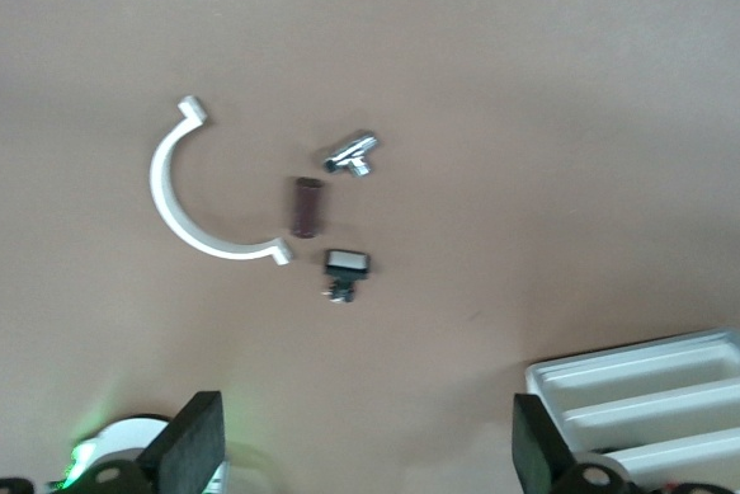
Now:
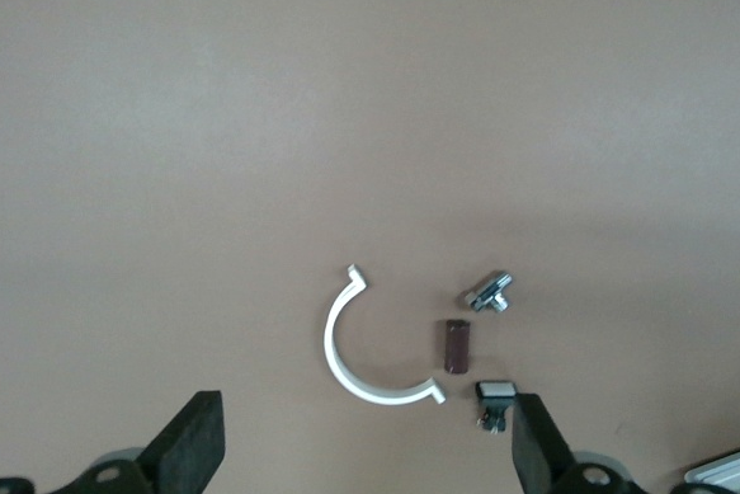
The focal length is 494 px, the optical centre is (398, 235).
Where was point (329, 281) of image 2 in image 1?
[164, 110]
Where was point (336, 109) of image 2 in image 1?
out of view
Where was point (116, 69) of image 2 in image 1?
out of view
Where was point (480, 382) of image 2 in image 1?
[331, 250]
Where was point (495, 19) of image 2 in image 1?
out of view
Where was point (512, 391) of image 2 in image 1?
[362, 264]
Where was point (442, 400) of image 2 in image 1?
[284, 262]
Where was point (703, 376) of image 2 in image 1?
[571, 279]
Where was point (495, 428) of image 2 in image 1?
[341, 298]
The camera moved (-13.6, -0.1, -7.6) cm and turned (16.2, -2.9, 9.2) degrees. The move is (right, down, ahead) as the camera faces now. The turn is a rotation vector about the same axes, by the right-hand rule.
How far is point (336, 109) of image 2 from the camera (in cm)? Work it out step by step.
Match in image 1: out of view, so can't triangulate
Estimated depth ≈ 56.2 cm
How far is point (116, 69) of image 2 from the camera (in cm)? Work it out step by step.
Match in image 1: out of view, so can't triangulate
Estimated depth ≈ 54.1 cm
